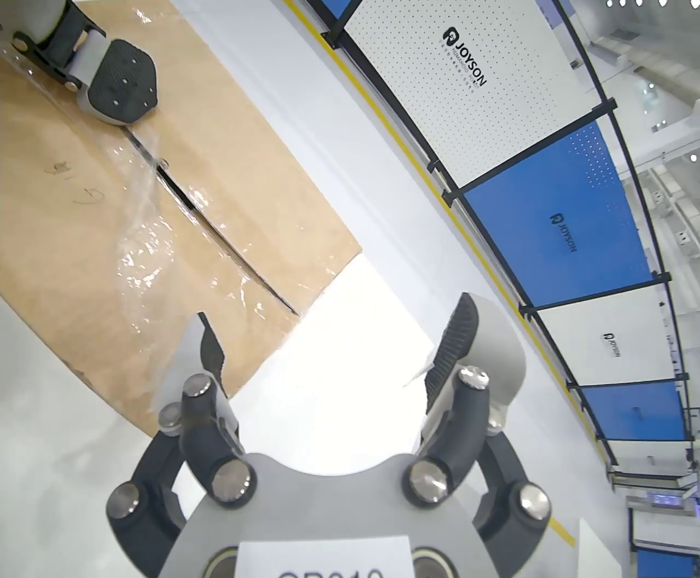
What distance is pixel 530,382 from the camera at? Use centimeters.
240 centimeters
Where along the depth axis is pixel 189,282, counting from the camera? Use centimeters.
18 centimeters
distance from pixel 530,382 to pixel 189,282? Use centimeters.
303 centimeters
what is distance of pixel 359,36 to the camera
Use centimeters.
178 centimeters
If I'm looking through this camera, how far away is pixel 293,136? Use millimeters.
1375 millimeters
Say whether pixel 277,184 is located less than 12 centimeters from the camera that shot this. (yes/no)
no
